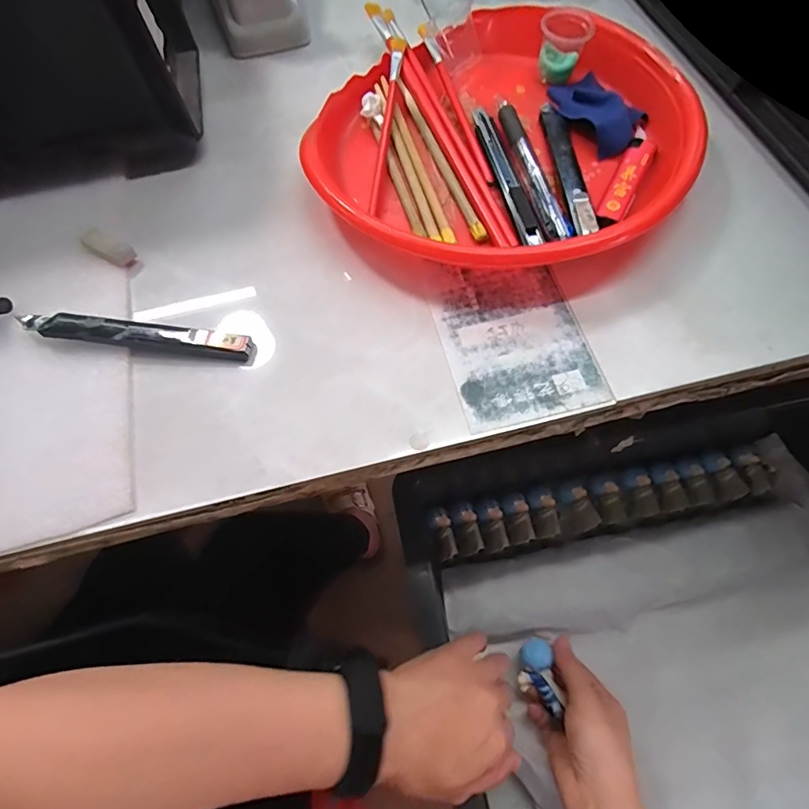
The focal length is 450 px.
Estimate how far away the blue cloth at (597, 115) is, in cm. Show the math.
Edges: (555, 85), (618, 155)
Real size across the line of sight ≈ 6.8 cm
Apparent size = √((618 − 555)² + (155 − 85)²) = 94 px
Distance from the camera = focal length × real size ÷ apparent size = 450 × 6.8 ÷ 94 = 32.6 cm
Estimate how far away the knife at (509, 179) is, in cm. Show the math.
Edges: (478, 108), (535, 246)
Real size across the line of sight ≈ 10.0 cm
Apparent size = √((535 − 478)² + (246 − 108)²) = 149 px
Distance from the camera = focal length × real size ÷ apparent size = 450 × 10.0 ÷ 149 = 30.2 cm
